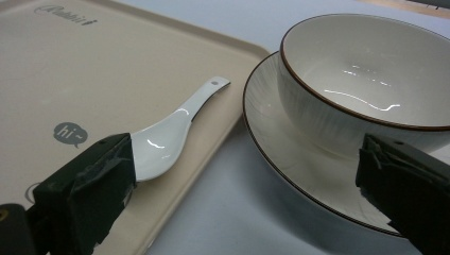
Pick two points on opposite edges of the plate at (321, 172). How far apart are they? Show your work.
Physical size ~ 12.6 cm
Opposite edges: (249, 75), (357, 222)
Apparent size = sqrt((357 - 249)**2 + (222 - 75)**2) = 182 px
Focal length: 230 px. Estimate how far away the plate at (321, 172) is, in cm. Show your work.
Depth = focal length * physical size / apparent size = 230 * 12.6 / 182 = 15.9 cm
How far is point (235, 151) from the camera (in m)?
0.18
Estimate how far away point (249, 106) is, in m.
0.18
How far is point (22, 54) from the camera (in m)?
0.25
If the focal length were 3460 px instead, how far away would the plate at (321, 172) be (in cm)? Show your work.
Depth = focal length * physical size / apparent size = 3460 * 12.6 / 182 = 239.5 cm
